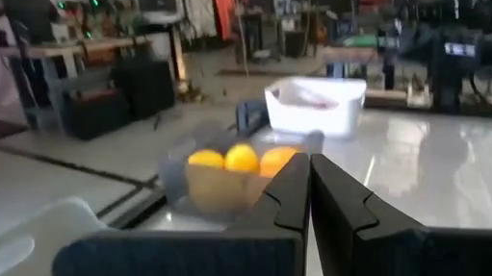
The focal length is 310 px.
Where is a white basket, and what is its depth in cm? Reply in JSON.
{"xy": [312, 109], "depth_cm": 59.2}
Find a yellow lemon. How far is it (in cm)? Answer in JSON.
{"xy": [241, 156], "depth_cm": 43.4}
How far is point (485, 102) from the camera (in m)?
0.693
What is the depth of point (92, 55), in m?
3.524
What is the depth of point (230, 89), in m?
4.204
